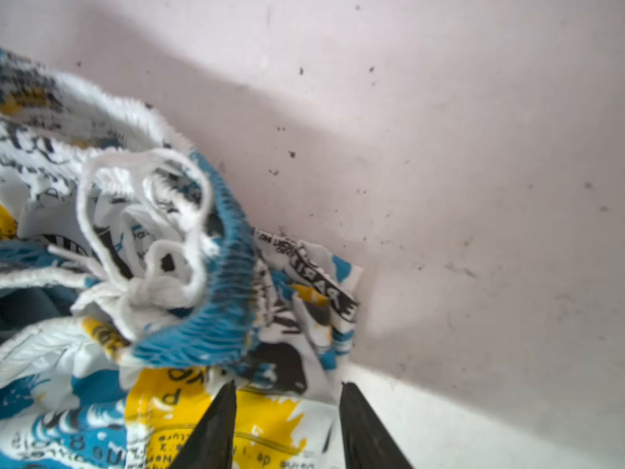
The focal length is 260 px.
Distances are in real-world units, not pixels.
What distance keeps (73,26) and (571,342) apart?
0.243 metres

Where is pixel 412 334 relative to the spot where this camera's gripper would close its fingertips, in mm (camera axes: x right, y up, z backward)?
(48, 19, -12)

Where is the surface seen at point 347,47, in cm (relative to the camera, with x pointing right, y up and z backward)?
(1.2, 6.2, -9.8)

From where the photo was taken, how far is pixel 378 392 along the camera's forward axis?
10.9cm

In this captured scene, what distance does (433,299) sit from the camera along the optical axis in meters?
0.100

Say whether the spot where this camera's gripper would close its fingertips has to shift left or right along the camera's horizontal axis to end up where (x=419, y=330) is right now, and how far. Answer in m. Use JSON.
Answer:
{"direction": "right", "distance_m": 0.050}

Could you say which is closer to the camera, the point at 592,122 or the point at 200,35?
the point at 592,122

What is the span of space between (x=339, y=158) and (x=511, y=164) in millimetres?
55

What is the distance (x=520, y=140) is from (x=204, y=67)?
0.119 m

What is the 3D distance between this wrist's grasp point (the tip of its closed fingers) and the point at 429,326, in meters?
0.059

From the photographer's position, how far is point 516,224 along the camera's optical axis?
92 mm

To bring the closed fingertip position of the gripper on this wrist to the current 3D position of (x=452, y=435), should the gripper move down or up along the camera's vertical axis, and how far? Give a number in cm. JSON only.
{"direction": "down", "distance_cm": 1.8}

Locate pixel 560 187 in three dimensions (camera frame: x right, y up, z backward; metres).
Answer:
(0.075, 0.013, -0.089)

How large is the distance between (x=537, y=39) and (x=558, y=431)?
0.119 metres

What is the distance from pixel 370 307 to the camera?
0.349ft

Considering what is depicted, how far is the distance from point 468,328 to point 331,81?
9.7 centimetres

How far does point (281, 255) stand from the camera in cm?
10.4

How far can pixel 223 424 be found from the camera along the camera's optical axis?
68mm

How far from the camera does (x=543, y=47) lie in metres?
0.087

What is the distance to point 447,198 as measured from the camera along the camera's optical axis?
0.096m

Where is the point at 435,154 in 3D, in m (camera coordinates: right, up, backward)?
(0.041, 0.025, -0.095)

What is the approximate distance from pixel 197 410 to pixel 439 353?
90 millimetres

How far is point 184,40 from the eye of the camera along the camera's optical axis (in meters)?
0.112
